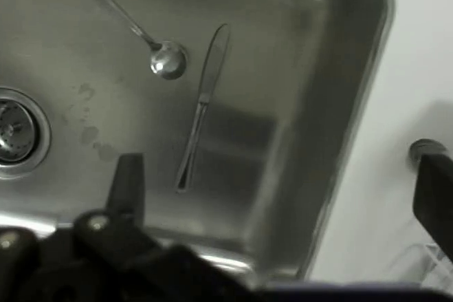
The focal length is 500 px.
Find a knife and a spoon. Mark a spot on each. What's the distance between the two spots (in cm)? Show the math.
Knife: at (217, 49), depth ≈ 59.7 cm
Spoon: at (166, 51), depth ≈ 59.6 cm
Offset in the image plane ≈ 6.1 cm
Depth offset = 59.7 − 59.6 = 0.1 cm
Straight-line distance = √(offset in the image plane² + depth offset²) = √(6.1² + 0.1²) = 6.1 cm
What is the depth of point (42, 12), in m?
0.584
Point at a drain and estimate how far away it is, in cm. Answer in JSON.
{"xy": [3, 130], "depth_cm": 63.9}
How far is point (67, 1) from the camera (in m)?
0.580
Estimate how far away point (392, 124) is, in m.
0.477
